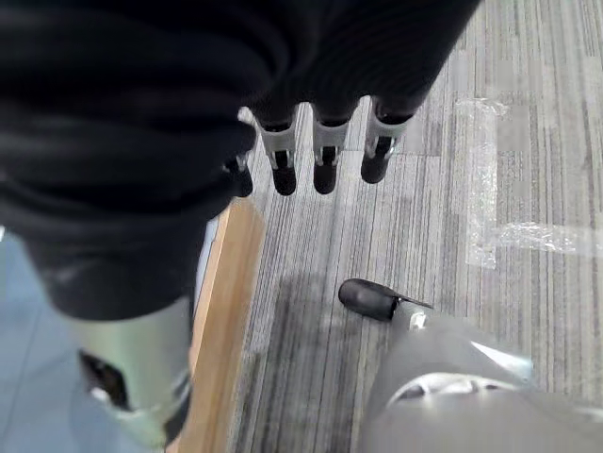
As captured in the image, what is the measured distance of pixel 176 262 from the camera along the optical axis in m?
0.065

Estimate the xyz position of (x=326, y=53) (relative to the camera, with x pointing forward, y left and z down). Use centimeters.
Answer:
(7.1, -0.9, -4.5)

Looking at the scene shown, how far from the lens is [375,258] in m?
0.595

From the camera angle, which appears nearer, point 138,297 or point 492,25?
point 138,297

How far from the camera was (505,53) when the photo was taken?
63.8cm

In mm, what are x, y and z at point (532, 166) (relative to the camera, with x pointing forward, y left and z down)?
(581, -479, -148)

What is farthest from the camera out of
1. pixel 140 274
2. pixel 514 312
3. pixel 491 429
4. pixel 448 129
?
pixel 448 129

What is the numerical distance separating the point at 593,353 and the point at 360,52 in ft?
2.329

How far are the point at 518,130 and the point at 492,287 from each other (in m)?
0.324

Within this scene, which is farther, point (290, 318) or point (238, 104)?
point (290, 318)

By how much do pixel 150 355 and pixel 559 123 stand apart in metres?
0.819

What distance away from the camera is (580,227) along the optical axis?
0.546 meters

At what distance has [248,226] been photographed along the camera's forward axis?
53.1 centimetres

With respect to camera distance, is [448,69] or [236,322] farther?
[448,69]

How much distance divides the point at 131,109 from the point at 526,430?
0.733ft

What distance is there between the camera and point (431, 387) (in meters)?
0.199

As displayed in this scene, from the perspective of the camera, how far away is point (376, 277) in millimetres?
588

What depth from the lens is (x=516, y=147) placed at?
0.593 meters

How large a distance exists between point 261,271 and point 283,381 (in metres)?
0.217

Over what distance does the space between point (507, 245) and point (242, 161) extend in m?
0.615

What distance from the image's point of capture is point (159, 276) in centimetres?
6.4

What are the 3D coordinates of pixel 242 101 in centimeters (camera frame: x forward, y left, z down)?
(6.3, 1.0, -3.0)

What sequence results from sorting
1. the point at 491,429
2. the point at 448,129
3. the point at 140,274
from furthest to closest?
the point at 448,129 > the point at 491,429 > the point at 140,274
